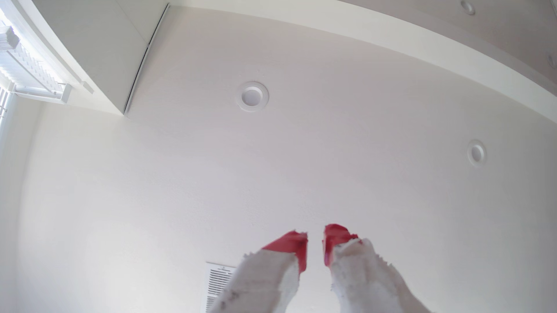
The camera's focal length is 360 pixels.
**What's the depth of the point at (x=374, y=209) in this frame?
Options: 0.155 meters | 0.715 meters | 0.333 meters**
0.715 meters

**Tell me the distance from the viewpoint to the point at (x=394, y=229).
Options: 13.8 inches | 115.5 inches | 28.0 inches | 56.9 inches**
28.0 inches

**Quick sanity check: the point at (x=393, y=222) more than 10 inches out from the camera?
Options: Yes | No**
Yes

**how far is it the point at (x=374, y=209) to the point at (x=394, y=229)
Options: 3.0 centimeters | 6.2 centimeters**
6.2 centimeters

